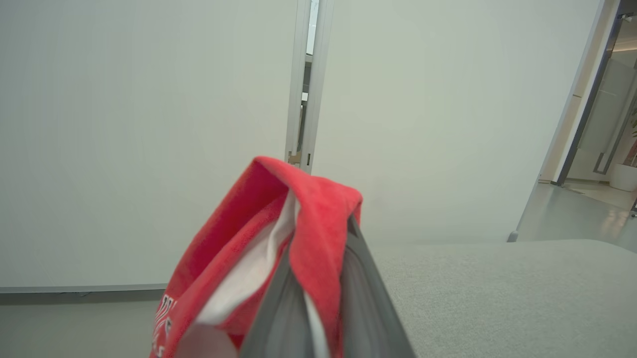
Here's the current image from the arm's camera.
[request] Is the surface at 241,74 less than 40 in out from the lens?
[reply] Yes.
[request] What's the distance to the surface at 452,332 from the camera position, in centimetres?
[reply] 33.0 cm.
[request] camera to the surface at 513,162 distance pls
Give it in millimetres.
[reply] 897 mm.
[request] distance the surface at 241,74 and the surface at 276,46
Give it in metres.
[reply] 0.112 m.
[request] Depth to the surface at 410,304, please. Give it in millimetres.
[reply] 371 mm.
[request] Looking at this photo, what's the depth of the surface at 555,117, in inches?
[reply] 34.5 in.
